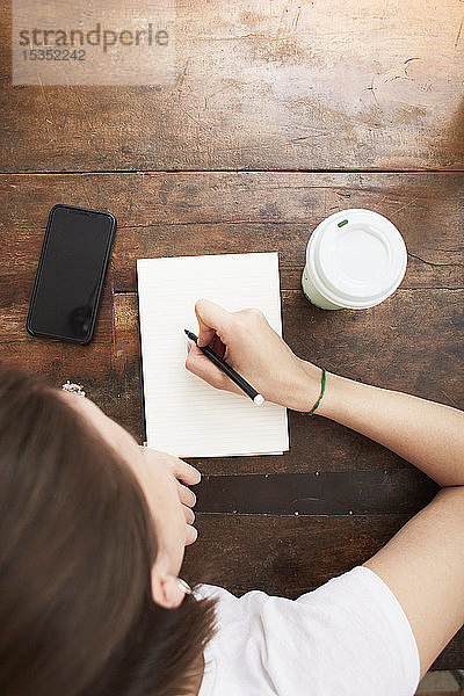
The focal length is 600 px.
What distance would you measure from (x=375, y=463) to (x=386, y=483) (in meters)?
0.03

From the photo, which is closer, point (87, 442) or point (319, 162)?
point (87, 442)

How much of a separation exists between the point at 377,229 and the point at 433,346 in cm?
25

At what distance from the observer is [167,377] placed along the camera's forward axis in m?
0.90

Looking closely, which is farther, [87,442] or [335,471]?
[335,471]

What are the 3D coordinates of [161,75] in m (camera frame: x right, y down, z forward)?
(-0.11, -0.41, 0.91)

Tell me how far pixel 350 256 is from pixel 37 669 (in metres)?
0.58

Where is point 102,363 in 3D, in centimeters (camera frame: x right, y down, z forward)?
(-20, 2, 90)

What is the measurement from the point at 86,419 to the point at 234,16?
2.25 feet

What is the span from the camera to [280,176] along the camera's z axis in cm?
92

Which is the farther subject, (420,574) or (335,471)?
(335,471)

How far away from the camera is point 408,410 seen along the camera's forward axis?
87cm

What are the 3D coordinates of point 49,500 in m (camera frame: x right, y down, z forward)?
(-0.15, 0.13, 0.49)

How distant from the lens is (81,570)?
1.62 feet

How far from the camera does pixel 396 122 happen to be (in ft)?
3.02

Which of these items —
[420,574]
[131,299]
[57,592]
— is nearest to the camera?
[57,592]

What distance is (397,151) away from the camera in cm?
92

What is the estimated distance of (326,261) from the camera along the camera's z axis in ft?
2.55

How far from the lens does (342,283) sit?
0.77 metres

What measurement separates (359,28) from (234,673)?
915 millimetres

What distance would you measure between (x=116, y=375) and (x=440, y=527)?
51 centimetres

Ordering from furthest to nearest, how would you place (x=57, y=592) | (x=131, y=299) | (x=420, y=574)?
(x=131, y=299) > (x=420, y=574) > (x=57, y=592)

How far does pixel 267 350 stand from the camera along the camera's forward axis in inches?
32.4
